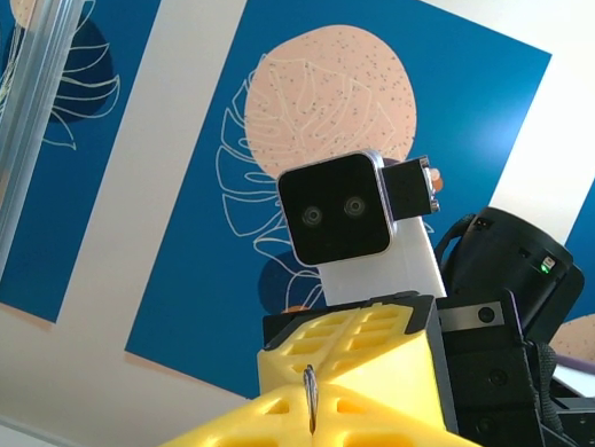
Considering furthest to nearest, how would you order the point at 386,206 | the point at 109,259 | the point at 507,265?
the point at 109,259, the point at 507,265, the point at 386,206

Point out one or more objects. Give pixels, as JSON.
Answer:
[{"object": "keyring", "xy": [310, 382]}]

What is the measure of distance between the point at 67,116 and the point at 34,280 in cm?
24.6

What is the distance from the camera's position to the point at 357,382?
10.3 centimetres

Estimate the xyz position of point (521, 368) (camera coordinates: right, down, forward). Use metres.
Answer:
(0.079, 0.051, 0.154)

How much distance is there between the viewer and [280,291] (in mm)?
655

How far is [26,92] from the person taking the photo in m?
0.627

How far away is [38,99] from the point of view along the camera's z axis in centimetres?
63.5

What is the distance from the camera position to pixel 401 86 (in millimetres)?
625

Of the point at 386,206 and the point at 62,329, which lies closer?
the point at 386,206

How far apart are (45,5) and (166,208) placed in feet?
1.008

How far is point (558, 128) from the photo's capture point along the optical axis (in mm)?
618

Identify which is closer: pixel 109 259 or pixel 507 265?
pixel 507 265

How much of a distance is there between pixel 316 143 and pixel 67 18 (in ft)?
1.245

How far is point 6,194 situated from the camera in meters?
0.645

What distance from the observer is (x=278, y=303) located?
656mm

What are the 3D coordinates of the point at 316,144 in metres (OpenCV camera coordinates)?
(0.028, -0.109, 0.637)

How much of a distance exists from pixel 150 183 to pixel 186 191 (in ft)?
0.173
